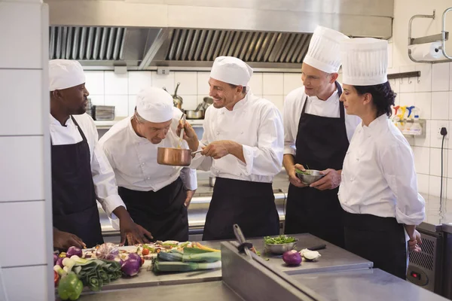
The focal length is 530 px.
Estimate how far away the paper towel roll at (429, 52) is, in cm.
368.0
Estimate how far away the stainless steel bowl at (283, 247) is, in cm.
231.1
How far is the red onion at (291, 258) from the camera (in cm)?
216.4
